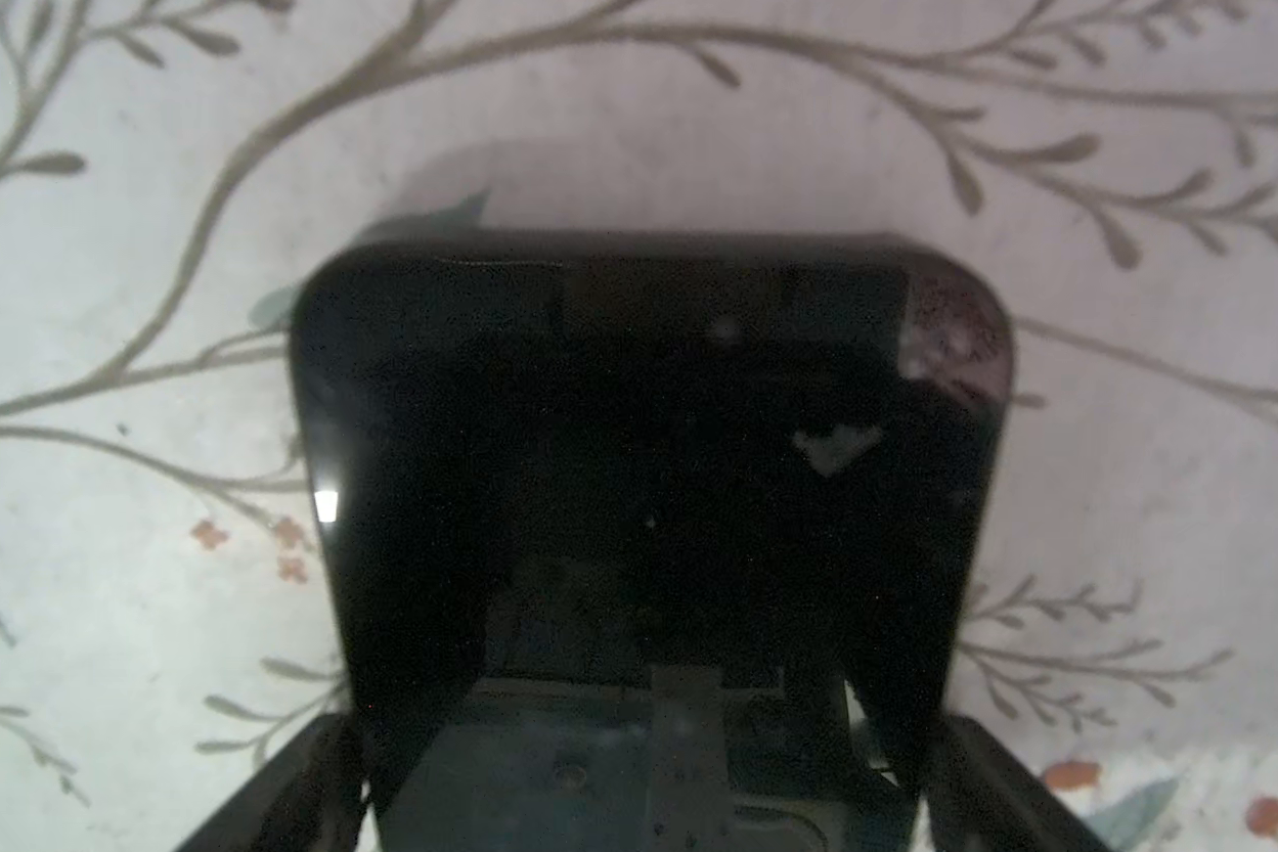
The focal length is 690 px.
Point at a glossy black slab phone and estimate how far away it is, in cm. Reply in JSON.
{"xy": [648, 452], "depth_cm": 7.1}
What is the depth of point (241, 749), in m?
0.098
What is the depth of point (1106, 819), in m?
0.101
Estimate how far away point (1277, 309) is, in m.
0.075
